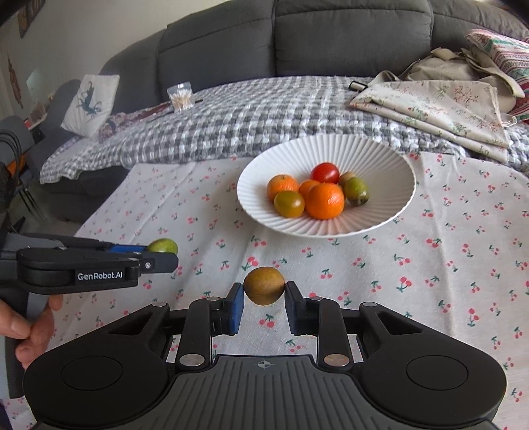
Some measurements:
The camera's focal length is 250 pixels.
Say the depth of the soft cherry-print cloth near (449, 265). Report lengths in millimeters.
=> 195 mm
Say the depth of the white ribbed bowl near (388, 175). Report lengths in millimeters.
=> 275 mm
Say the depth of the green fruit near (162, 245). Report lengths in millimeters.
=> 220 mm
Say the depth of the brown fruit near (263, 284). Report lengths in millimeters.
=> 135 mm
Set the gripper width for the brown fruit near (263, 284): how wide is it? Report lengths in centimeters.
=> 2.2 cm
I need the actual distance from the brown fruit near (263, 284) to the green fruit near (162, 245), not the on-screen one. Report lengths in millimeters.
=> 130 mm
